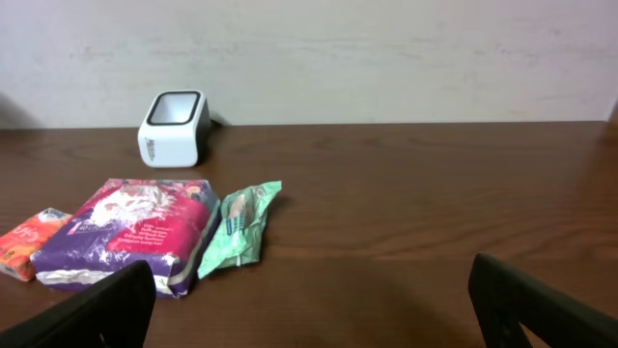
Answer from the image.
Question: How far across, left or right, is the snack at x=147, y=220 from the jaws?
[a] right: 14.3 centimeters
[b] left: 14.3 centimeters
Answer: [b]

Question: How far across, left or right, is the orange packet at x=31, y=235 from the jaws?
[a] left: 27.7 centimeters
[b] right: 27.7 centimeters
Answer: [a]

Question: Find the distance between the snack at x=147, y=220 and the camera.
[a] 128.7 centimeters
[b] 27.9 centimeters
[c] 77.3 centimeters
[d] 46.4 centimeters
Answer: [b]

Question: fingertips to the orange packet at x=31, y=235, forward component along the approach axis only?
[a] 29.1 centimeters
[b] 18.3 centimeters
[c] 46.1 centimeters
[d] 73.1 centimeters
Answer: [b]

